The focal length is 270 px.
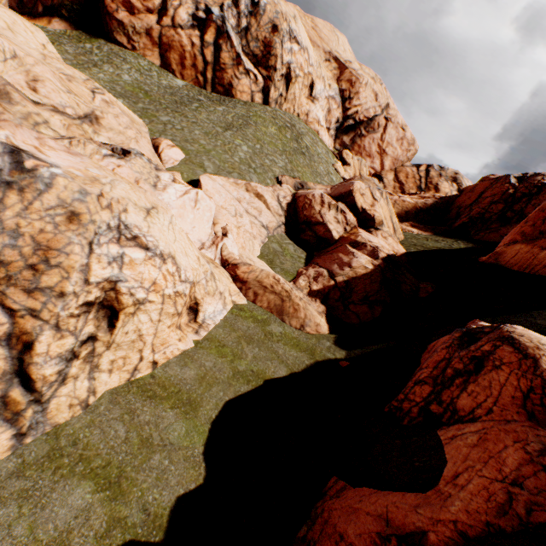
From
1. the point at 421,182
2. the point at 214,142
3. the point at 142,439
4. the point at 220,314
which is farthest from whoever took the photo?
the point at 421,182

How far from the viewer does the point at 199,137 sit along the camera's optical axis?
28422 millimetres

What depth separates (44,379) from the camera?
25.9ft

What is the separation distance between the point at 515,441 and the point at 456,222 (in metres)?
38.3

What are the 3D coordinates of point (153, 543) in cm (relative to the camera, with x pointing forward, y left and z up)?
(739, 324, -733)

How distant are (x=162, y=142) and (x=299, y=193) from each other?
516 inches

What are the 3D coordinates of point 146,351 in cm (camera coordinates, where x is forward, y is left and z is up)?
(1090, 506, -312)

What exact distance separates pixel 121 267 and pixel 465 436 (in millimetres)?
11532

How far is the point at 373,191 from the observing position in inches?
1125

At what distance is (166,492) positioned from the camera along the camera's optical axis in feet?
27.4

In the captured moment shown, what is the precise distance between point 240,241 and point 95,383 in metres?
12.9

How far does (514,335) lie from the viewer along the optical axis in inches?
339

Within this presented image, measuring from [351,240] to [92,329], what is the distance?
19.8 meters

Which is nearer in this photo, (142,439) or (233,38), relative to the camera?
(142,439)

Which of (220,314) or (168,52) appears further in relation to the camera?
(168,52)

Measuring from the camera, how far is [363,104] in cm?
5838

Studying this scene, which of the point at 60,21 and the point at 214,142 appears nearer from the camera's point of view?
the point at 214,142

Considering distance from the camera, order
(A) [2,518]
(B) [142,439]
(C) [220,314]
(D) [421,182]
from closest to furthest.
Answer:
(A) [2,518] < (B) [142,439] < (C) [220,314] < (D) [421,182]

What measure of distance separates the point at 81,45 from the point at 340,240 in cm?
3969

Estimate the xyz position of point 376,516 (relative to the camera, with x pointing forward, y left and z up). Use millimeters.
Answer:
(7074, -2686, -6312)

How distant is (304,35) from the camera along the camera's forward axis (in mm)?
45938

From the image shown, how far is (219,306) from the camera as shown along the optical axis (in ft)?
48.5

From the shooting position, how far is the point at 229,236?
60.2ft
